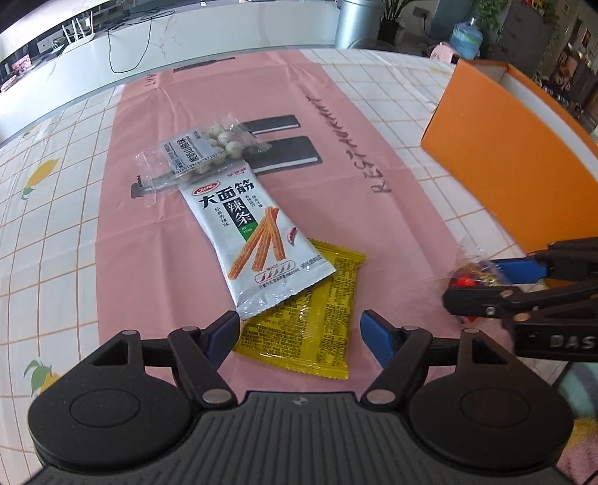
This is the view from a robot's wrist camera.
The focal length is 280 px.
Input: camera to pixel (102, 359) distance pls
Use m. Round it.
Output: Around 0.07 metres
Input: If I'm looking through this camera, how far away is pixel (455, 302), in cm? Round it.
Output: Around 15 centimetres
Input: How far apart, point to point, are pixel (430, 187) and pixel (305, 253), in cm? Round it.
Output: Around 16 centimetres
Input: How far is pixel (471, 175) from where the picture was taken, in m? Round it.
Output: Around 0.24 metres
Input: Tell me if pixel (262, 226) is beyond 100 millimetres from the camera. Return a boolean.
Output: True
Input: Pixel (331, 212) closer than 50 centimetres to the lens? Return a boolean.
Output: True
